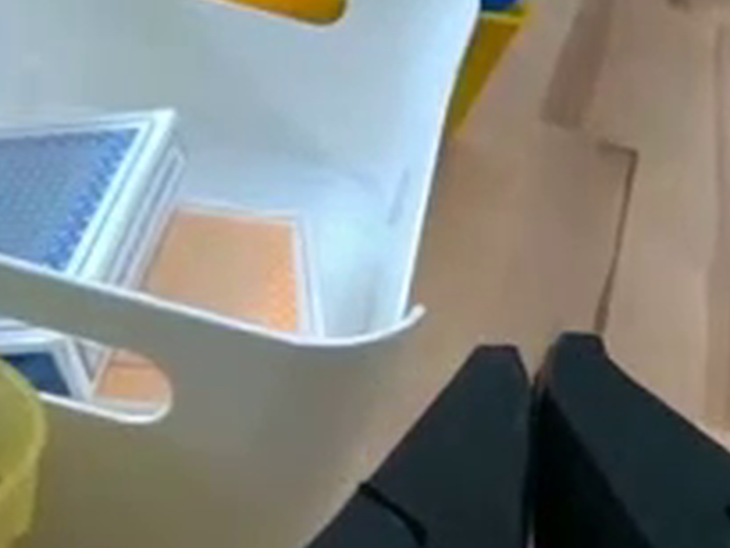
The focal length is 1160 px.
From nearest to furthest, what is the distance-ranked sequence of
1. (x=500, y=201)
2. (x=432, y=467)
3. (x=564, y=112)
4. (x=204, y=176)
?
(x=432, y=467) < (x=204, y=176) < (x=500, y=201) < (x=564, y=112)

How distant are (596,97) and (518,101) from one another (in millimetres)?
43

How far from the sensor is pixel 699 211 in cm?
43.2

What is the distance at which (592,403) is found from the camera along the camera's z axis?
90mm

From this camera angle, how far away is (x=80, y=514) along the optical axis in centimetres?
22.4

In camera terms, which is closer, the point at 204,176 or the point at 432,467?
the point at 432,467

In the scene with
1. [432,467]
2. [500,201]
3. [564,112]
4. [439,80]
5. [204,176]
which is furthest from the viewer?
[564,112]

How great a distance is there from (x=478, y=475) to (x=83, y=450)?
0.484 feet

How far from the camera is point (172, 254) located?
30.0cm

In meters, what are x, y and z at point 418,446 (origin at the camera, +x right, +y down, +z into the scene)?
(0.004, 0.012, 0.082)

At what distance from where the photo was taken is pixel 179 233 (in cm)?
30.7

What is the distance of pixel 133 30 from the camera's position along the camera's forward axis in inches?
14.57

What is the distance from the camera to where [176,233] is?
12.08 inches

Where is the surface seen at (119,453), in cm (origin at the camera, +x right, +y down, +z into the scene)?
(-4.3, 3.2, 21.0)

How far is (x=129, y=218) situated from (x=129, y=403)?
5.0 centimetres

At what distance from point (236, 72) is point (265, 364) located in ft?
0.644

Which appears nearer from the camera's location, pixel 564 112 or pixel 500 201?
pixel 500 201

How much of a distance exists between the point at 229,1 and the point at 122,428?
0.642 feet

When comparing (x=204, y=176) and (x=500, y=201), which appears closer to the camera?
(x=204, y=176)

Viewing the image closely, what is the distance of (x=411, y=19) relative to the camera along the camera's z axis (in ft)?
1.142

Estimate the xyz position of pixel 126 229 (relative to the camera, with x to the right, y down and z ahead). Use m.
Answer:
(-0.057, -0.011, 0.279)

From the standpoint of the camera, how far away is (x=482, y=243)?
1.250 feet

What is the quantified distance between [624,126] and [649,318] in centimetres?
13.5
